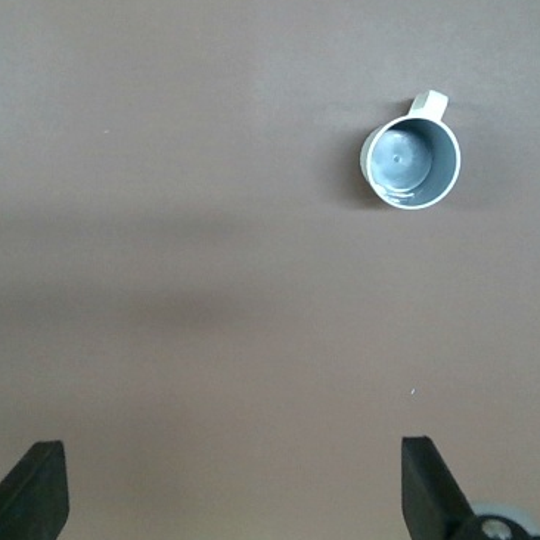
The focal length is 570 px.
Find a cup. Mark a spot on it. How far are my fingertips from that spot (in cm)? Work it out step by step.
Where the fingertips would meet: at (236, 447), depth ≈ 16.4 cm
Cup: at (412, 152), depth ≈ 59.2 cm
Forward = object depth − fingertip depth = 59.2 − 16.4 = 42.8 cm
Right of the fingertips ≈ 15.5 cm
Down from the fingertips ≈ -15.0 cm
Straight-line distance = √(forward² + right² + down²) = √(42.8² + 15.5² + (-15.0)²) = 47.9 cm
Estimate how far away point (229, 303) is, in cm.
63.6
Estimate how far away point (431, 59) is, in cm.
57.8
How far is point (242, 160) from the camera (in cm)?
60.8
